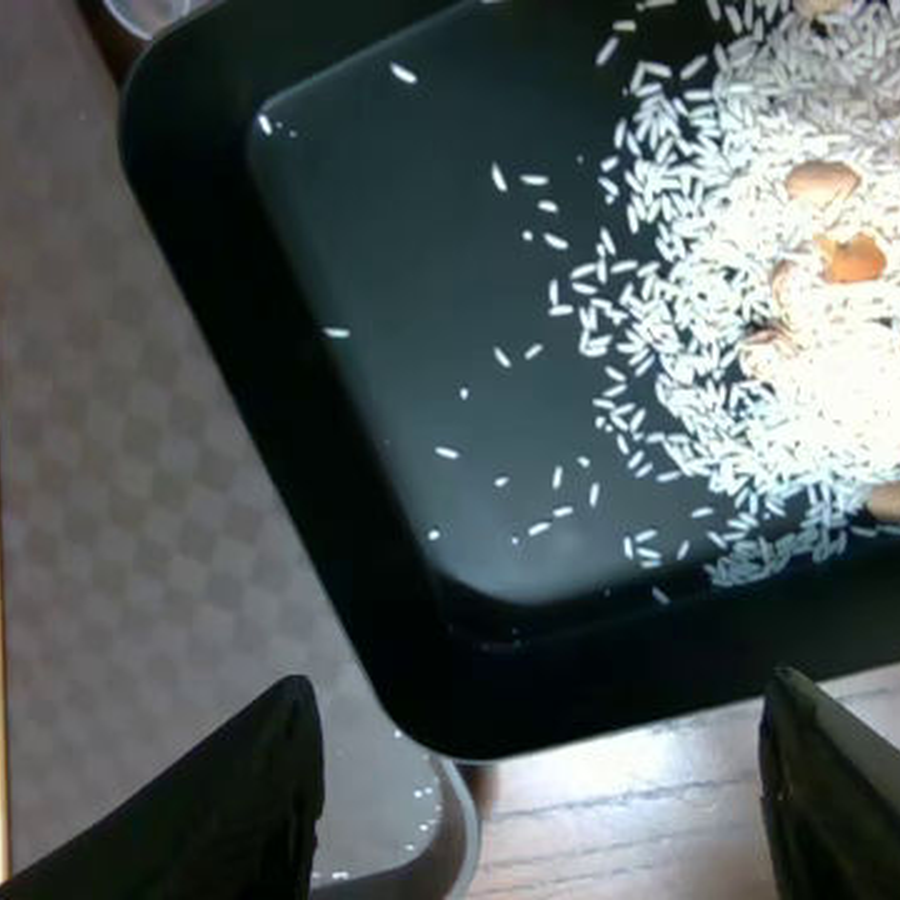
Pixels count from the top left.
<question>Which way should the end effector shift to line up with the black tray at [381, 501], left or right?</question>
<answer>left</answer>
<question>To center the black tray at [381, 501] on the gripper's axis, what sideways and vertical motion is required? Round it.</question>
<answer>left: 4 centimetres / down: 4 centimetres</answer>
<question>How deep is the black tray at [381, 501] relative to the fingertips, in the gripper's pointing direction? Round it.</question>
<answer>13 centimetres</answer>
